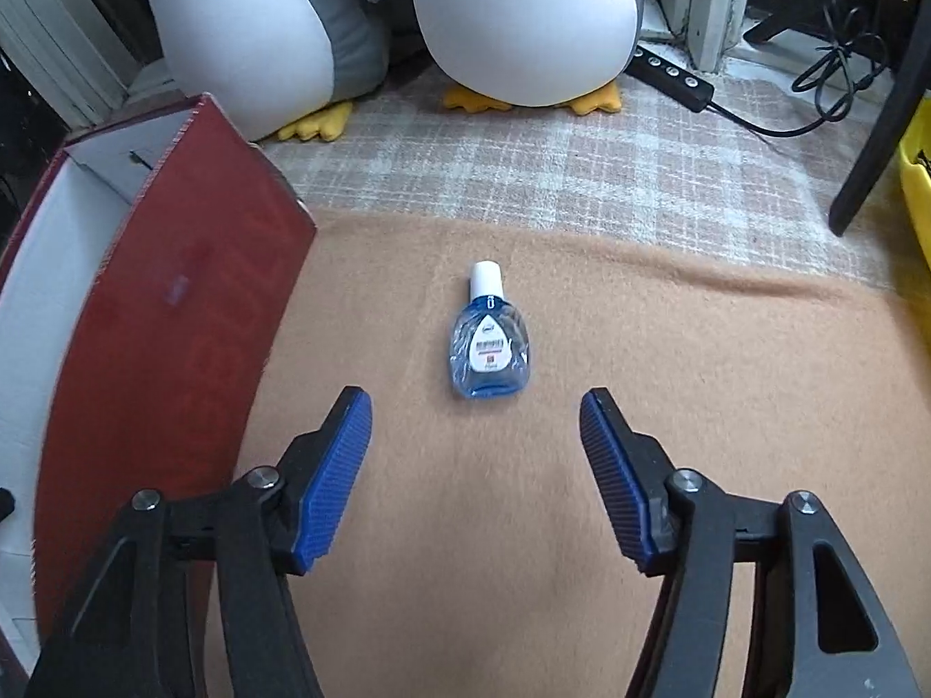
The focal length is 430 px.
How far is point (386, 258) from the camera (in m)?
0.20
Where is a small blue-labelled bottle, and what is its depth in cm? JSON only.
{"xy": [489, 352], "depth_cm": 15.6}
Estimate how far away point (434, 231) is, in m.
0.20
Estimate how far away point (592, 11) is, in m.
0.16
